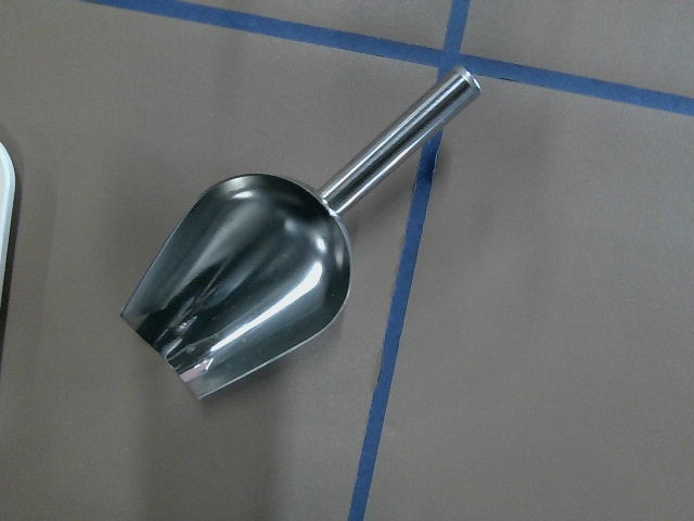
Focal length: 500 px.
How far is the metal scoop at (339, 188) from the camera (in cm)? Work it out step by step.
True size: about 22.8 cm
Edge pixels: (164, 356), (464, 70)
Size in pixels = sqrt((464 - 164)^2 + (356 - 70)^2) = 414 px
Distance = focal length * true size / size in pixels = 500 * 22.8 / 414 = 27.5 cm
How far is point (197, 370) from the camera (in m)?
0.294
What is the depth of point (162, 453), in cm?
32.1
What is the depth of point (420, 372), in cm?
31.3
